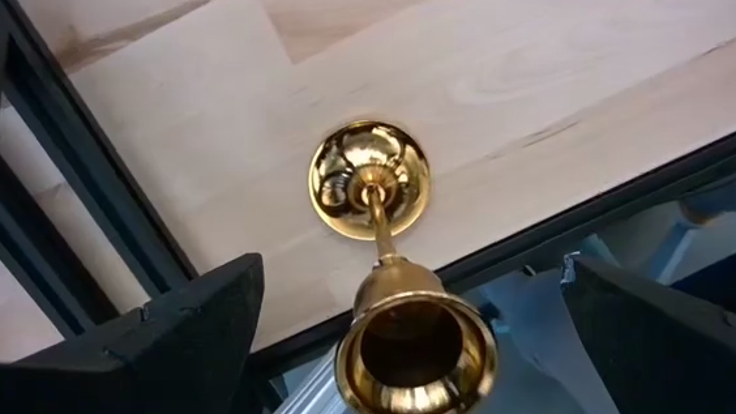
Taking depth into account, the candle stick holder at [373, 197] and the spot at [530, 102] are 10.4 cm apart.
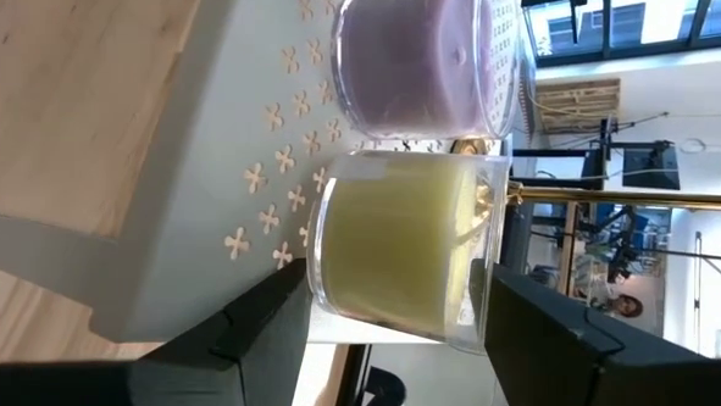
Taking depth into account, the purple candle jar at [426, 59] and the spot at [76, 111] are 18.4 cm apart.
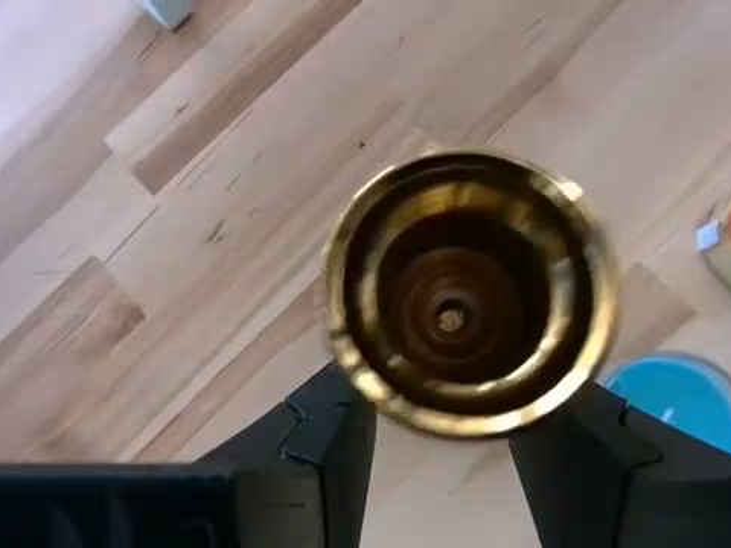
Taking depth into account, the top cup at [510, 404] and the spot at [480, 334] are 1.8 cm apart.
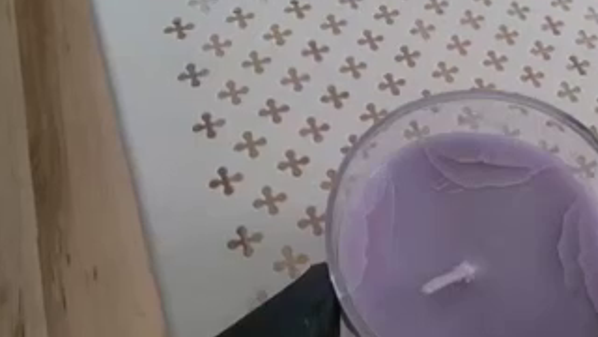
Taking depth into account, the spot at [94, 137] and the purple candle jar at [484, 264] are 27.5 cm apart.
